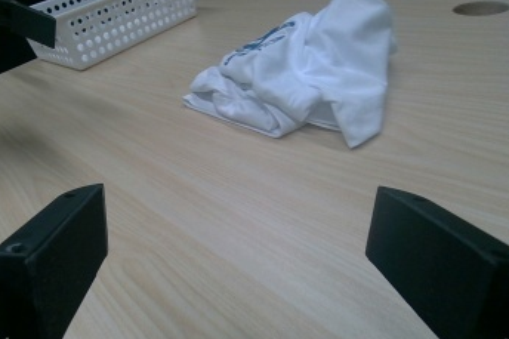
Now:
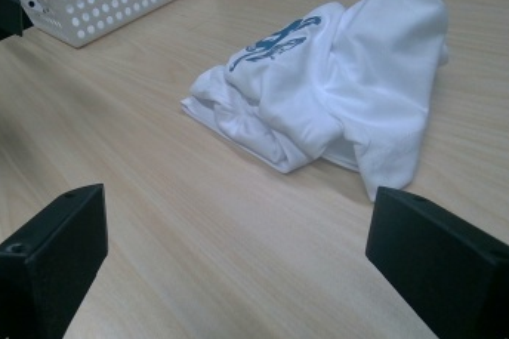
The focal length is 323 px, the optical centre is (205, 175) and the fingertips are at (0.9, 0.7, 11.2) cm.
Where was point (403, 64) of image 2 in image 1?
[362, 49]
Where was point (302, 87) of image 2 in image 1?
[285, 71]
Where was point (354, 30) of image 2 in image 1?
[322, 27]
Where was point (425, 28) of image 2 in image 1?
[375, 22]
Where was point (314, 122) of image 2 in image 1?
[298, 92]
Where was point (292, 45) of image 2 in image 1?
[274, 41]
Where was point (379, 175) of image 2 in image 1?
[353, 125]
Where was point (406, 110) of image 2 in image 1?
[369, 82]
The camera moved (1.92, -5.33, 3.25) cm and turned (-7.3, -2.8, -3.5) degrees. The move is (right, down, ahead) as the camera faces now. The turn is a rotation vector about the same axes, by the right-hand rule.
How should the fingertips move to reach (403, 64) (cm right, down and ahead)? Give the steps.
In image 1: (362, 49)
Lens distortion: small
Corrected for the turn = (362, 49) rotated by (7.3, 2.8, 3.5) degrees = (402, 6)
Shift in y = 6 - 64 = -58 px
Pixels from centre = 6 - 175 = -169 px
Depth = (focal length × move down - pixels from centre × move ahead) / shift = (323 × (-5.33) - (-169) × 3.25) / (-58) = (-1721.59 - (-549.25)) / (-58) = -1172.34 / (-58) = 20.2 cm
Right of the camera ≈ 12.5 cm
Down from the camera ≈ -7.1 cm
Offset = (right, down, depth) - fingertips = (12.5, -7.1, 20.2) - (0.9, 0.7, 11.2) = (11.6, -7.8, 9.0) cm
Would the fingertips close on that exact spot? no
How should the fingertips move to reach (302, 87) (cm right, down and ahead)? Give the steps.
In image 1: (285, 71)
Lens distortion: small
Corrected for the turn = (285, 71) rotated by (7.3, 2.8, 3.5) degrees = (315, 28)
Shift in y = 28 - 87 = -59 px
Pixels from centre = 28 - 175 = -147 px
Depth = (focal length × move down - pixels from centre × move ahead) / shift = (323 × (-5.33) - (-147) × 3.25) / (-59) = (-1721.59 - (-477.75)) / (-59) = -1243.84 / (-59) = 21.1 cm
Right of the camera = (x - centre x) × depth / focal length = (302 - 205) × 21.1 / 323 = 6.3 cm
Down from the camera = (y - centre y) × depth / focal length = (87 - 175) × 21.1 / 323 = -5.7 cm
Offset = (right, down, depth) - fingertips = (6.3, -5.7, 21.1) - (0.9, 0.7, 11.2) = (5.4, -6.4, 9.9) cm
Would the fingertips close on that exact spot? no
